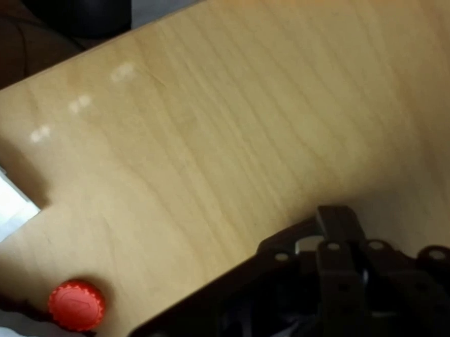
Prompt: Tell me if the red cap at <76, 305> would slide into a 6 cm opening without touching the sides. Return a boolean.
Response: true

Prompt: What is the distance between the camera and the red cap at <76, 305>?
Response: That's 21.6 cm.

